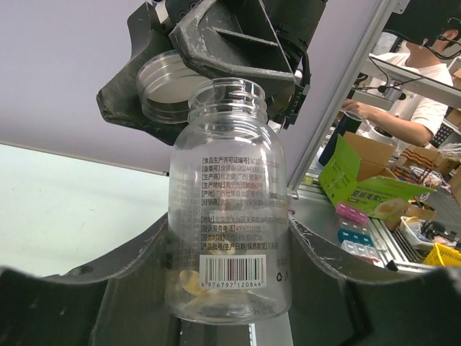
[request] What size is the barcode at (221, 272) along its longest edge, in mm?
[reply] 23
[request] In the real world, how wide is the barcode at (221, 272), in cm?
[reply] 1.1
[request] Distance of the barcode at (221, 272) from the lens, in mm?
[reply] 97
